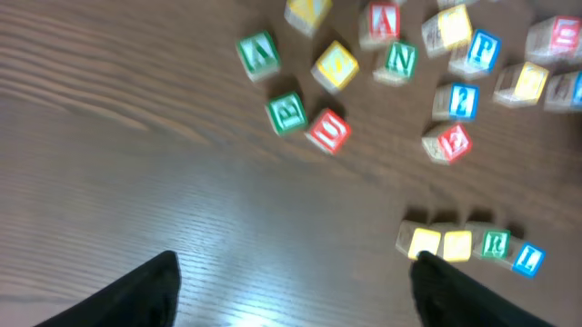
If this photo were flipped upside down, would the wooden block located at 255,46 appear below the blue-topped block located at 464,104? yes
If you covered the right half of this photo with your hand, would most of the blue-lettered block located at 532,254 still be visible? no
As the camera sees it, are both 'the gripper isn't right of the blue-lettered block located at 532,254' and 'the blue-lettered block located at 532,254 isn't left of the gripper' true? yes
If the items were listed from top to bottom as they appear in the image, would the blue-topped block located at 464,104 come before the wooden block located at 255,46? no
